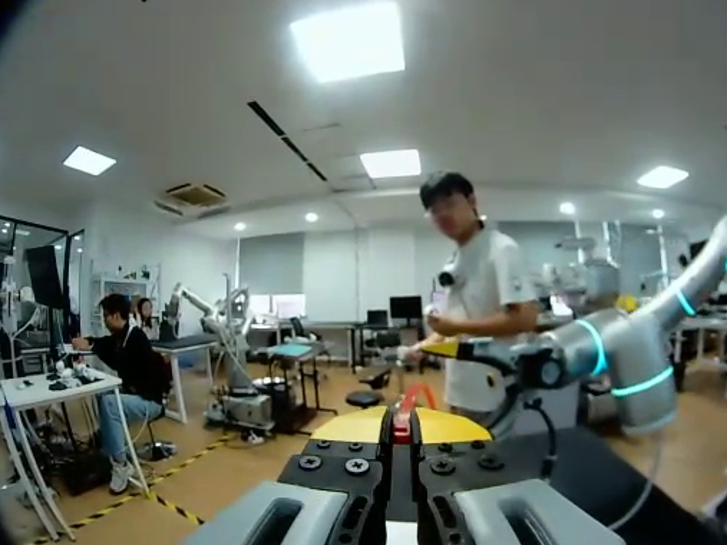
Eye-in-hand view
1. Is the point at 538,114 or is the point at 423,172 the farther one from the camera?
The point at 423,172
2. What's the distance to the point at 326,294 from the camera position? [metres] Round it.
Approx. 5.4 m
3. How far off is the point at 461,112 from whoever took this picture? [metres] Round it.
Approx. 2.2 m
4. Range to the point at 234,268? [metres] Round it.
Approx. 6.0 m
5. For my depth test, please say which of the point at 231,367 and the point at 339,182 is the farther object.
The point at 339,182
